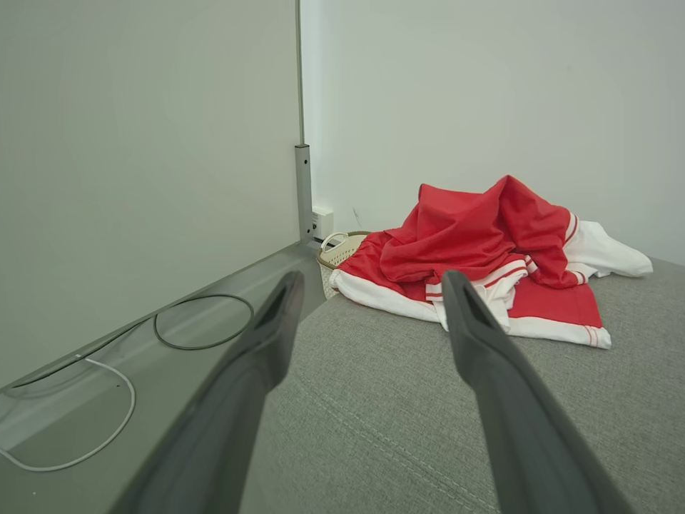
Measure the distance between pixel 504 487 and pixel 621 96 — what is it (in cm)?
70.9

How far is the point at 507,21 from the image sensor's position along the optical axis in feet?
1.972

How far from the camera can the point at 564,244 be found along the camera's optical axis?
38.5 centimetres

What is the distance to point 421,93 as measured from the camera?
2.465 feet

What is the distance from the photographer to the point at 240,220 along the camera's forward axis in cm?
86.1

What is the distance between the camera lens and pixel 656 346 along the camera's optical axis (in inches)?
11.02

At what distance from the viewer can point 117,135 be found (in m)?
0.601

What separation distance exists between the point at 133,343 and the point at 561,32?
3.449 ft

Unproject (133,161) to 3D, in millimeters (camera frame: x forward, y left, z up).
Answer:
(635, 373, 171)

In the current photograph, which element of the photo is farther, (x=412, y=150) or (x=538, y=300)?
(x=412, y=150)

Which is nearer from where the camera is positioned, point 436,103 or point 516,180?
point 516,180

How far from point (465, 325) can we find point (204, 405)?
6.0 cm

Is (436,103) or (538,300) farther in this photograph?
(436,103)

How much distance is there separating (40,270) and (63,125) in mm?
235

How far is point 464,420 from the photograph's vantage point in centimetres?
25.5

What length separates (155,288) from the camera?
75.0 centimetres

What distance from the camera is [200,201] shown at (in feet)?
2.511

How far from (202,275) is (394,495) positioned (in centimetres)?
71.0

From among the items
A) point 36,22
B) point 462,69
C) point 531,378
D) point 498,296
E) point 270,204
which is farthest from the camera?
point 270,204

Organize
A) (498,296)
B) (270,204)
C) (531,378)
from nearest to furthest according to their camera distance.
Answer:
(531,378), (498,296), (270,204)

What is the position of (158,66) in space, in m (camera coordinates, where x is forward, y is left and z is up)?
(0.613, 0.323, 0.336)

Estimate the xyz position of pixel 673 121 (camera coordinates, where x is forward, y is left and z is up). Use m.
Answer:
(0.496, -0.526, 0.217)

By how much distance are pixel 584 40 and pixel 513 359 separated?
71.1 centimetres
